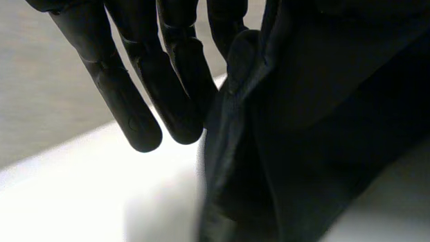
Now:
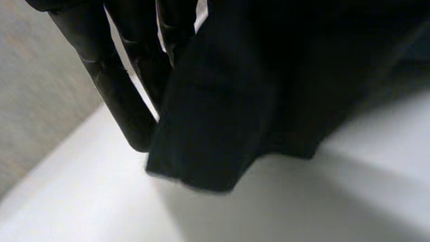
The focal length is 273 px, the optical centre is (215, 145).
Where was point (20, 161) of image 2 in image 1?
out of view
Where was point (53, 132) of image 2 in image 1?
[24, 146]
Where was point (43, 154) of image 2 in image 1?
[6, 163]
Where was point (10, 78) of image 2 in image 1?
[3, 88]
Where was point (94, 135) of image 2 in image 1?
[53, 164]
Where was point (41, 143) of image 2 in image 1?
[8, 152]
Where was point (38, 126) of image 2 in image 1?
[11, 137]
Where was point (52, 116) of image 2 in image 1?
[29, 132]
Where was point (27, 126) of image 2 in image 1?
[1, 134]
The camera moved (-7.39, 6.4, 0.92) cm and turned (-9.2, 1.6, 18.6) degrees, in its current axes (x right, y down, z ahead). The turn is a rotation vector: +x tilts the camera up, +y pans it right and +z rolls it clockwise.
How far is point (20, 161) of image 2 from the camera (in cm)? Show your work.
Same point in image 1: out of view, so can't triangulate
Depth by eye ≈ 48.7 cm
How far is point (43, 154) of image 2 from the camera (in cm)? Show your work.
Same point in image 1: (6, 163)
Lens distortion: small
Without the rotation = (6, 163) rotated by (9.2, -1.6, -18.6) degrees = (7, 187)
Disparity in x = 7 − 43 = -36 px
Pixels from centre = 7 − 215 = -208 px
Depth = (focal length × move right − pixels from centre × move ahead) ÷ disparity = (273 × (-7.39) − (-208) × 0.92) ÷ (-36) = (-2017.47 − (-191.36)) ÷ (-36) = -1826.11 ÷ (-36) = 50.7 cm
